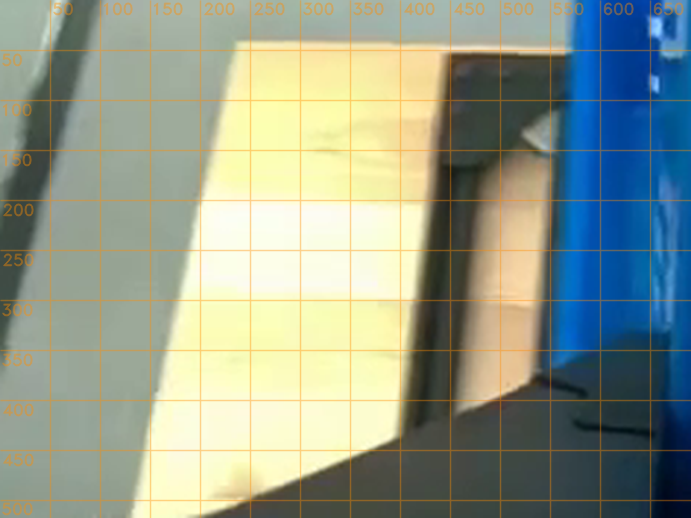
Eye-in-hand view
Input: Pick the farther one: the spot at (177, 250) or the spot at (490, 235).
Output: spot at (177, 250)
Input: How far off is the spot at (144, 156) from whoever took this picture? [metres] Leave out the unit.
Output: 1.47
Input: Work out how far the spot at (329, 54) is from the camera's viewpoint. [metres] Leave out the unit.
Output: 0.48
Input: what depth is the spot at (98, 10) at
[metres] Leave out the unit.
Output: 1.57
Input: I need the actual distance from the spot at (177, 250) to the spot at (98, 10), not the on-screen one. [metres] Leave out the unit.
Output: 0.43
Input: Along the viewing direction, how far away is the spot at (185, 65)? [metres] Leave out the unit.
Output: 1.49
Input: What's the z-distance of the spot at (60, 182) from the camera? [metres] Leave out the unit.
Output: 1.50
